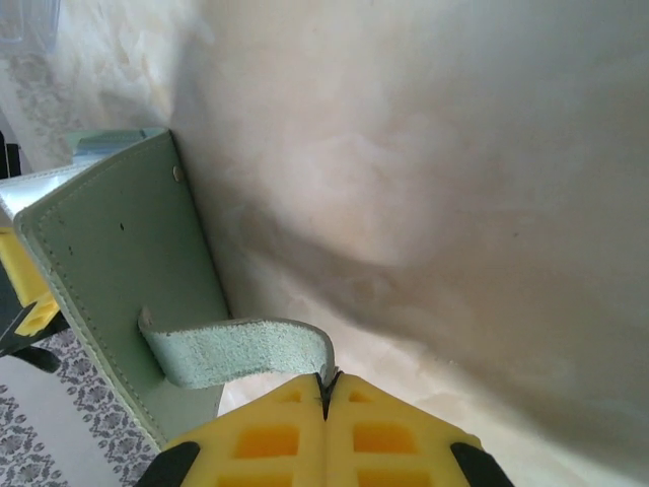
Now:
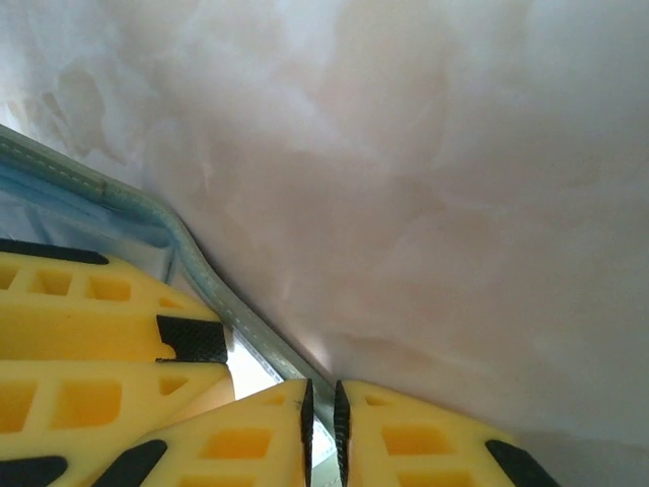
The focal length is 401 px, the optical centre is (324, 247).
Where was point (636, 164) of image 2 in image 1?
[322, 277]
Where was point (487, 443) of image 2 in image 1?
on the gripper
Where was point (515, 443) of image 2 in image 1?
on the gripper
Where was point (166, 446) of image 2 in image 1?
on the gripper
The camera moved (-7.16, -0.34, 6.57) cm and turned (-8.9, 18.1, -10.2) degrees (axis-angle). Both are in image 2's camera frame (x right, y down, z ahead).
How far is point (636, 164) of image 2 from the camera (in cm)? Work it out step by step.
Same point in image 1: (322, 277)
Lens distortion: small
Corrected for the turn = (322, 277) rotated by (8.9, -18.1, 10.2) degrees = (191, 202)
Shift in x = 191 − 636 = -445 px
Pixels from centre = 191 − 324 = -133 px
Depth = (focal length × move right − pixels from centre × move ahead) / shift = (401 × (-7.16) − (-133) × 6.57) / (-445) = (-2871.16 − (-873.81)) / (-445) = -1997.35 / (-445) = 4.5 cm
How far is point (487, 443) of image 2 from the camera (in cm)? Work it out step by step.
Same point in image 1: it moves with the camera, so can't triangulate
Depth by eye ≈ 6.2 cm
